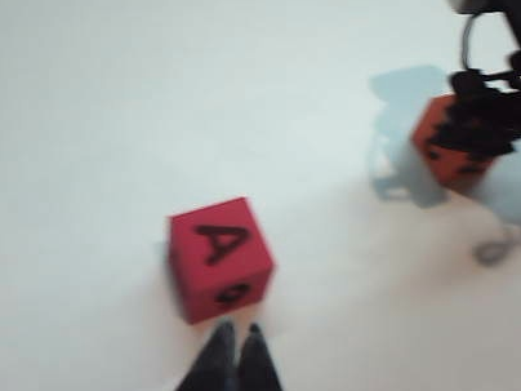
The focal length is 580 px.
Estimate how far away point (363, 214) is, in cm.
44.4
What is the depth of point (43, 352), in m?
0.34
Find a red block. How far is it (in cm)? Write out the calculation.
Position in the image: (218, 252)
Endpoints: (204, 207), (235, 307)
Size in pixels = sqrt((235 - 204)**2 + (307 - 207)**2) = 105 px
Actual size ~ 6.6 cm
Distance from the camera = focal length * actual size / size in pixels = 580 * 6.6 / 105 = 36.5 cm
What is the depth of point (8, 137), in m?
0.42
